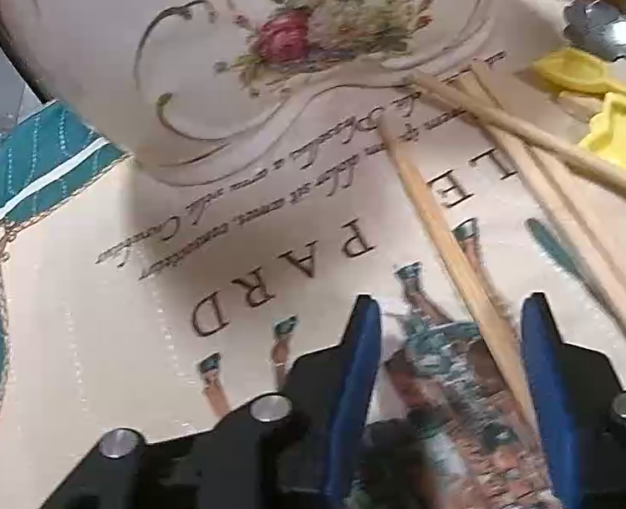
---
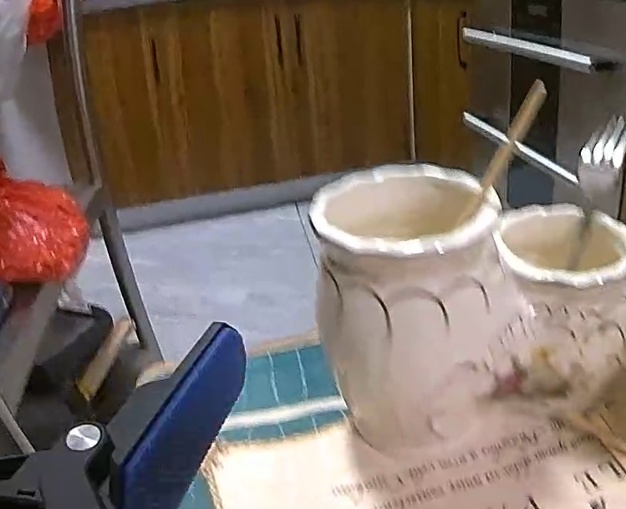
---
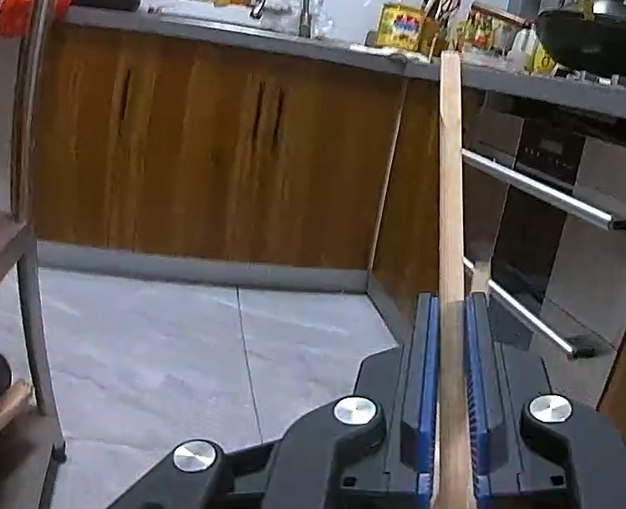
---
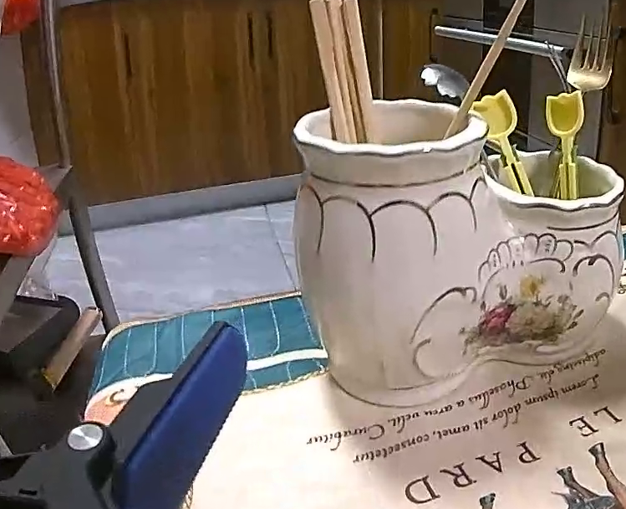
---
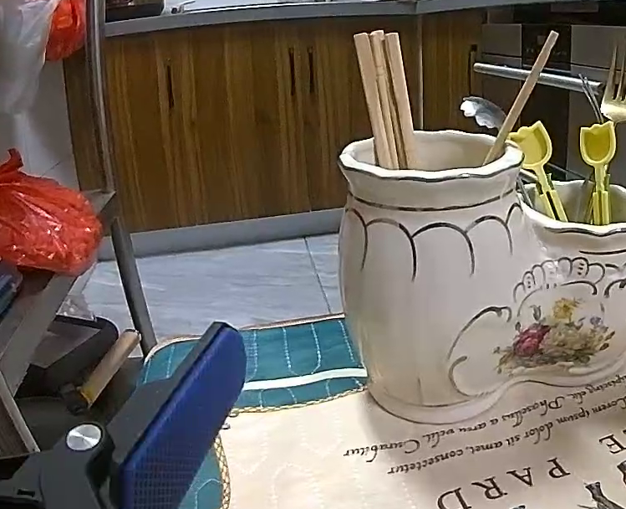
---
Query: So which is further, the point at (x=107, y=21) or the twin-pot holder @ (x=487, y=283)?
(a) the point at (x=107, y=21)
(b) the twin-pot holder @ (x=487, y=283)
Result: a
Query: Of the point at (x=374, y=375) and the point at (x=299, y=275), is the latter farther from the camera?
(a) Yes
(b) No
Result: a
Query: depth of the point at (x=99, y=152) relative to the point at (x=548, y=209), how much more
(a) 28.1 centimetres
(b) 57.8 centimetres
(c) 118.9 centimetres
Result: b
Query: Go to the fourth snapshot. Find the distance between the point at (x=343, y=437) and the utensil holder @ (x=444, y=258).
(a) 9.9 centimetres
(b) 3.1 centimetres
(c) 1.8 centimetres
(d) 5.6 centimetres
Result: a
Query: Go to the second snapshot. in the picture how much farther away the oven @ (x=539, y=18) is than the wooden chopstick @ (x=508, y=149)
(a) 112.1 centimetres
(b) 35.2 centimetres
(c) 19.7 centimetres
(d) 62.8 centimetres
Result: d
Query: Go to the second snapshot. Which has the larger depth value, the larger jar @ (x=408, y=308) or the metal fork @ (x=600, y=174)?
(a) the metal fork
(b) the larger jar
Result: a
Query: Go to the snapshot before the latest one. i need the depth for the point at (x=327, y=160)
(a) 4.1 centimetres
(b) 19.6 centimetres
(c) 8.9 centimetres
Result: b
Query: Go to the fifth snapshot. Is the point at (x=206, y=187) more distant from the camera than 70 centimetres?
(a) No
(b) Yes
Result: b
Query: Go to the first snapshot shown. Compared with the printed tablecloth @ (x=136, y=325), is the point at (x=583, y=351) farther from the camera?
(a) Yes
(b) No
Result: b
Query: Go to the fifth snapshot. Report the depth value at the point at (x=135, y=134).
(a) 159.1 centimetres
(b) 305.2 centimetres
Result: a
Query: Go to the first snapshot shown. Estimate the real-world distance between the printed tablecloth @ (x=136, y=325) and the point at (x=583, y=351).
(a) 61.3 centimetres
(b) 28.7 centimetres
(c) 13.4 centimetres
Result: c
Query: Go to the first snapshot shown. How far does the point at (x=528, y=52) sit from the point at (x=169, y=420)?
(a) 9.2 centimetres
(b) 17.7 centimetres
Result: b
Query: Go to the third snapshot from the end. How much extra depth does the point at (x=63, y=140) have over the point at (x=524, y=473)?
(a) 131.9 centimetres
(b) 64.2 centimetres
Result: a
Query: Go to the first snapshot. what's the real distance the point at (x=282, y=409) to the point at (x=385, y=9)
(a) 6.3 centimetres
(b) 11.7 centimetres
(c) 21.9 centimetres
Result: b
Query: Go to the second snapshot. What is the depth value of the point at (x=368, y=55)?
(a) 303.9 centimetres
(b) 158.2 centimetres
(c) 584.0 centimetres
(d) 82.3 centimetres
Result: b
